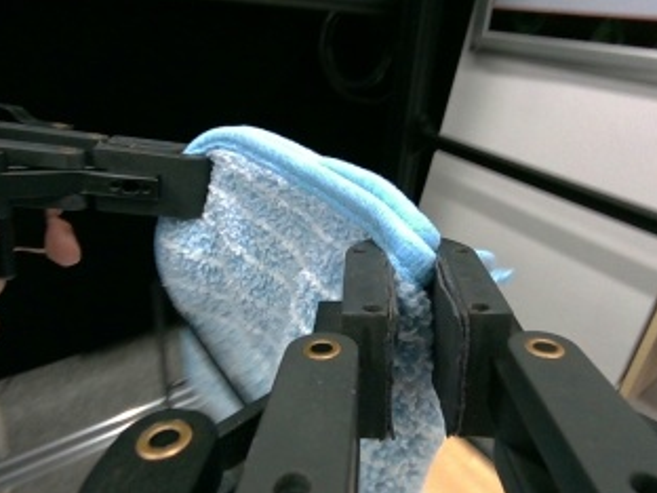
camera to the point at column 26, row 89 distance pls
Roughly 3.1 feet.
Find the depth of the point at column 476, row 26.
Roughly 4.3 feet.
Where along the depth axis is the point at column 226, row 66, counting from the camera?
Roughly 3.7 feet.
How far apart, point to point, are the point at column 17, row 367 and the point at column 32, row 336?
Roughly 0.3 feet.
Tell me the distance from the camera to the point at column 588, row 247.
Roughly 3.9 feet.
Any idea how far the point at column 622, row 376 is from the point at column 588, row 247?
Roughly 1.2 feet.
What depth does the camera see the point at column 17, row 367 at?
Roughly 4.0 feet.
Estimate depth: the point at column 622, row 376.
Roughly 4.0 feet.
